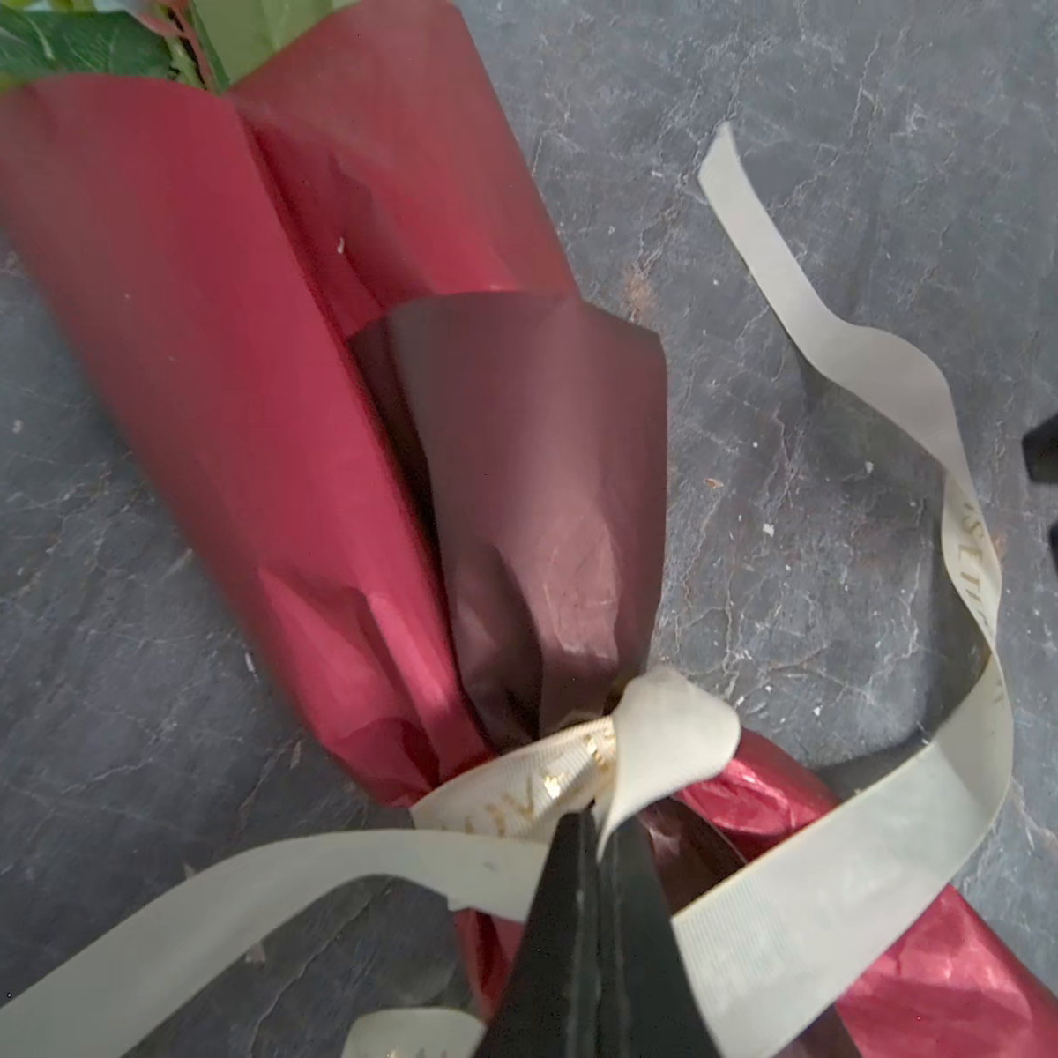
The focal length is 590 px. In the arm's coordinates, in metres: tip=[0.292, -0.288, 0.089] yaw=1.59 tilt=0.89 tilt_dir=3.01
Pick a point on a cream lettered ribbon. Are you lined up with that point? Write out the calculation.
Cream lettered ribbon: pixel (521, 787)
Going straight down, the gripper lands at: (544, 826)
Offset right in the image ≈ -0.010 m
Offset up in the image ≈ 0.008 m
Image right, in the arm's axes = (cos(yaw), sin(yaw)) = (cos(1.59), sin(1.59)) = (-0.019, 1.000)
Image up, in the arm's axes = (-sin(yaw), cos(yaw)) = (-1.000, -0.019)
Move = offset right * image right + offset up * image up = -0.010 * (-0.019, 1.000) + 0.008 * (-1.000, -0.019) = (-0.008, -0.010) m
Target = tip + move = (0.292, -0.288) + (-0.008, -0.010) = (0.284, -0.298) m
Distance to move = sqrt((-0.008)^2 + (-0.010)^2) = 0.013 m
Lined up (within 0.02 m)? 0.013 < 0.02, so yes
